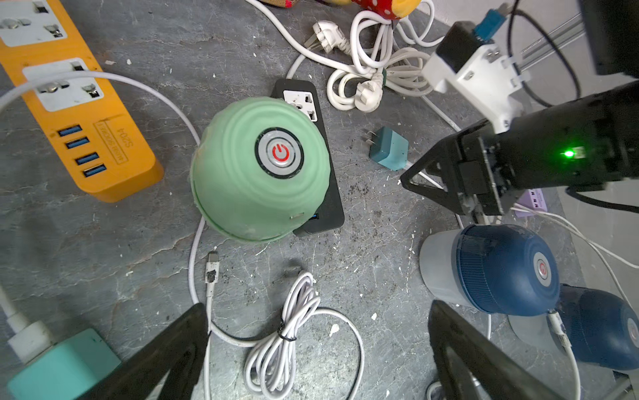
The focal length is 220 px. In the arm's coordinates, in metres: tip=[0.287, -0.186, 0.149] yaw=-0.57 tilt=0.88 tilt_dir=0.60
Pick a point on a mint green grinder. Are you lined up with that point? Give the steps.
Mint green grinder: at (259, 180)
Going straight down, the gripper lands at: (258, 292)
Gap right in the image ≈ -0.026 m
Gap up in the image ≈ 0.062 m
Image right, in the arm's axes = (cos(yaw), sin(yaw)) = (cos(-0.57), sin(-0.57)) = (0.842, -0.540)
Image up, in the arm's axes = (-sin(yaw), cos(yaw)) = (0.540, 0.842)
Move = gap right × image right + gap up × image up = -0.026 × (0.842, -0.540) + 0.062 × (0.540, 0.842) = (0.012, 0.066) m
New position = tip + move = (0.287, -0.186) + (0.012, 0.066) = (0.299, -0.120) m
Distance to move = √(0.012² + 0.066²) = 0.067 m
Lined up (within 0.02 m)? 0.067 ≥ 0.02, so no
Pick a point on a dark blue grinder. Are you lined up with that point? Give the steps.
Dark blue grinder: at (502, 273)
Going straight down, the gripper lands at: (258, 292)
Gap right in the image ≈ 0.207 m
Gap up in the image ≈ 0.015 m
Image right, in the arm's axes = (cos(yaw), sin(yaw)) = (cos(-0.57), sin(-0.57)) = (0.842, -0.540)
Image up, in the arm's axes = (-sin(yaw), cos(yaw)) = (0.540, 0.842)
Move = gap right × image right + gap up × image up = 0.207 × (0.842, -0.540) + 0.015 × (0.540, 0.842) = (0.182, -0.099) m
New position = tip + move = (0.287, -0.186) + (0.182, -0.099) = (0.469, -0.285) m
Distance to move = √(0.182² + (-0.099)²) = 0.207 m
Lined up (within 0.02 m)? 0.207 ≥ 0.02, so no
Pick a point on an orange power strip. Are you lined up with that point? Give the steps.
Orange power strip: at (114, 152)
Going straight down, the gripper lands at: (258, 292)
Gap right in the image ≈ -0.119 m
Gap up in the image ≈ 0.097 m
Image right, in the arm's axes = (cos(yaw), sin(yaw)) = (cos(-0.57), sin(-0.57)) = (0.842, -0.540)
Image up, in the arm's axes = (-sin(yaw), cos(yaw)) = (0.540, 0.842)
Move = gap right × image right + gap up × image up = -0.119 × (0.842, -0.540) + 0.097 × (0.540, 0.842) = (-0.048, 0.146) m
New position = tip + move = (0.287, -0.186) + (-0.048, 0.146) = (0.239, -0.040) m
Distance to move = √((-0.048)² + 0.146²) = 0.154 m
Lined up (within 0.02 m)? 0.154 ≥ 0.02, so no
